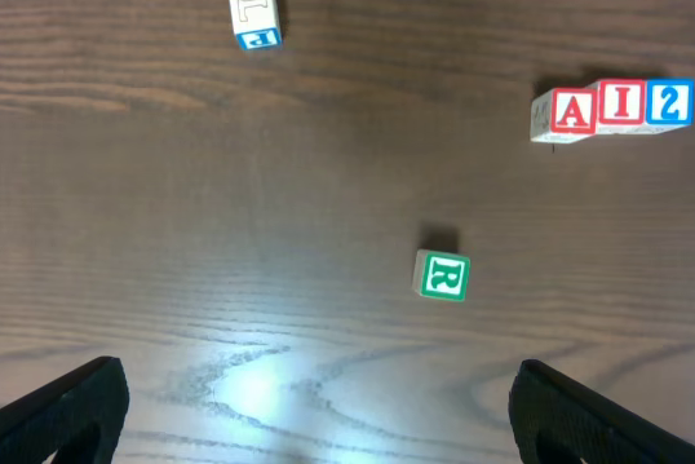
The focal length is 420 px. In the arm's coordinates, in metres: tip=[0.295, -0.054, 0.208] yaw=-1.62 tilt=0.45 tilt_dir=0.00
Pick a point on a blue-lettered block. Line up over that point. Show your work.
Blue-lettered block: pixel (671, 93)
Where the gripper would land: (320, 275)
Offset right in the picture ≈ 0.228 m
Offset up in the picture ≈ 0.125 m
Picture right, in the arm's axes = (cos(yaw), sin(yaw)) = (cos(-1.62), sin(-1.62)) = (-0.049, -0.999)
Picture up, in the arm's axes = (-sin(yaw), cos(yaw)) = (0.999, -0.049)
Move = offset right · picture right + offset up · picture up = 0.228 · (-0.049, -0.999) + 0.125 · (0.999, -0.049) = (0.114, -0.234) m
Goal = tip + move = (0.295, -0.054) + (0.114, -0.234) = (0.409, -0.288) m
Distance to move = √(0.114² + (-0.234)²) = 0.260 m
Already lined up (within 0.02 m)? 0.260 ≥ 0.02, so no
